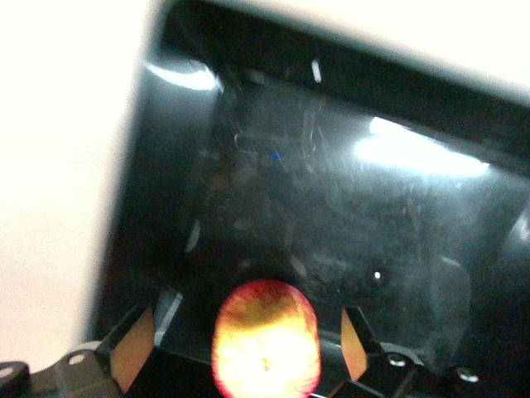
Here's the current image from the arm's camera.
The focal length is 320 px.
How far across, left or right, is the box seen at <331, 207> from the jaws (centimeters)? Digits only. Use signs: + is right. 5.6
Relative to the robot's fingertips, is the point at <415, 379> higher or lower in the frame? lower
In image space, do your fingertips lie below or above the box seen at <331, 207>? below
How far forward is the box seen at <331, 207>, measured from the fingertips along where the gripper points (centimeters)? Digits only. 7.1
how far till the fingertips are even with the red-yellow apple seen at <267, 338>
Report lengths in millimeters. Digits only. 15
